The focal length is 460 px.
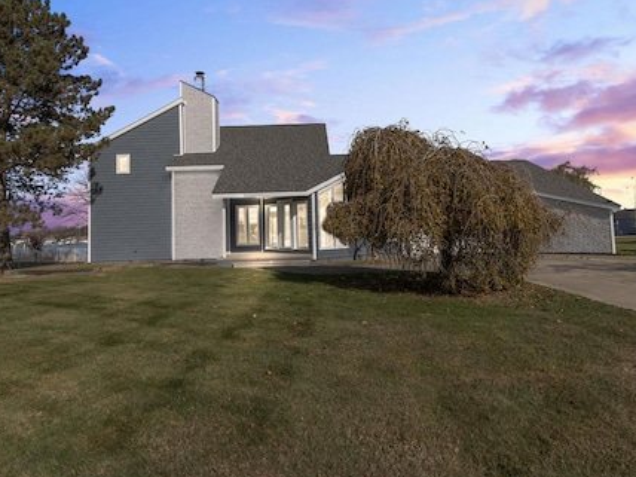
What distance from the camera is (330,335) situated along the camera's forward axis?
7042 millimetres

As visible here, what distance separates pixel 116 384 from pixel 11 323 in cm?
418

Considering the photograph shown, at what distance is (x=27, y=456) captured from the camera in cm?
353

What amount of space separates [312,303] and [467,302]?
3205 mm

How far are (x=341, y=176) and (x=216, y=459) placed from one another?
16828 millimetres

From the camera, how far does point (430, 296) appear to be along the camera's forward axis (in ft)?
34.3

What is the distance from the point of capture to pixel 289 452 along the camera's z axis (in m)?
3.57

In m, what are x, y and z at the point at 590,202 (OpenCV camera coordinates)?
(14.08, -1.87, 23.82)

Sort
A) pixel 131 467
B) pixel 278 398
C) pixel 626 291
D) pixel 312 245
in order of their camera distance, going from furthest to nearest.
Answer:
pixel 312 245 > pixel 626 291 > pixel 278 398 > pixel 131 467

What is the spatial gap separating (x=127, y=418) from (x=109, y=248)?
19.1 m

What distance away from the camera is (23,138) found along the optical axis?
16.5 metres

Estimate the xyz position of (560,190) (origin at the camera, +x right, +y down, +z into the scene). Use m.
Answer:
(12.90, -2.56, 24.46)

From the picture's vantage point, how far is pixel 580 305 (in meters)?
9.13

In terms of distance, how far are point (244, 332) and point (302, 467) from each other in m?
4.01

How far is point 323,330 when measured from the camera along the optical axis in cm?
732

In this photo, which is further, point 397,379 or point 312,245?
point 312,245

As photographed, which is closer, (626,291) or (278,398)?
(278,398)

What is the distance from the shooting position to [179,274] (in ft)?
49.0

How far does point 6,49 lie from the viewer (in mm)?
16794

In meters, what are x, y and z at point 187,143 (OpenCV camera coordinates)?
(-6.43, -4.72, 22.54)

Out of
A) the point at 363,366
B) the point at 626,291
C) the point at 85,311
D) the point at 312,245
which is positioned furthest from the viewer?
the point at 312,245

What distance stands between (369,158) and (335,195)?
9203 mm

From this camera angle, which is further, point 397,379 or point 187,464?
point 397,379
